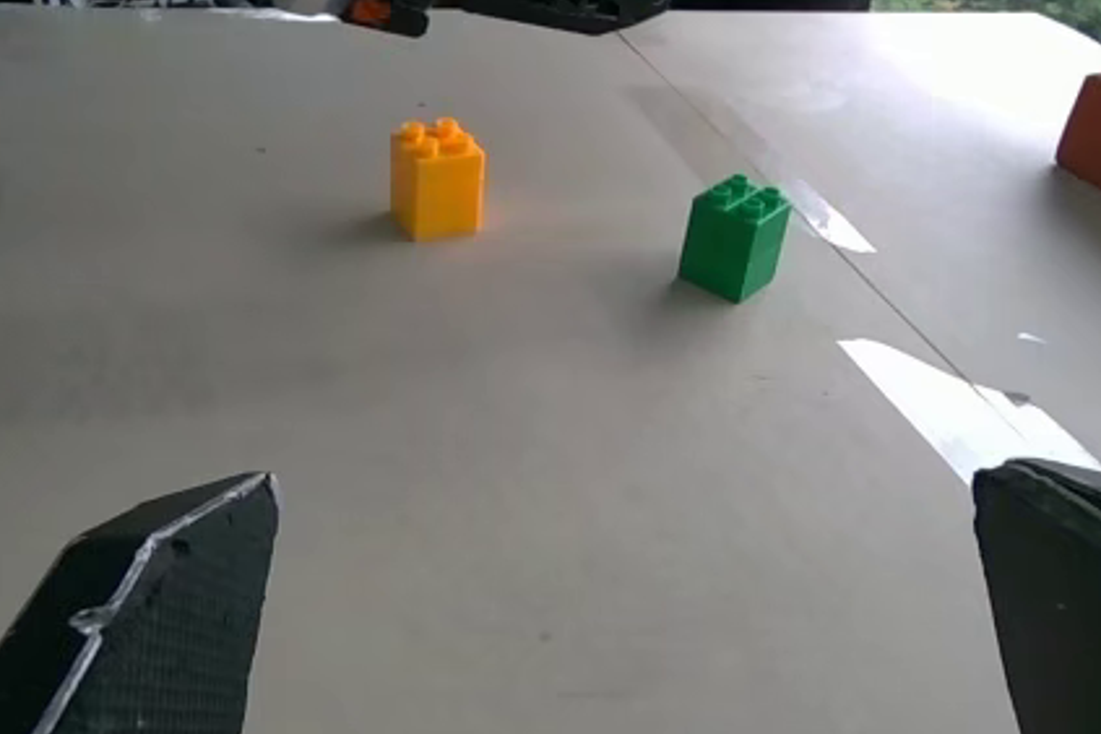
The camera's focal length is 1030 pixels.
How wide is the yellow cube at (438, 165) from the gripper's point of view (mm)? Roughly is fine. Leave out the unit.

40

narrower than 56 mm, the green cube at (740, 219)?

yes

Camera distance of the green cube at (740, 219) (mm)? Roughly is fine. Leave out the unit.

409

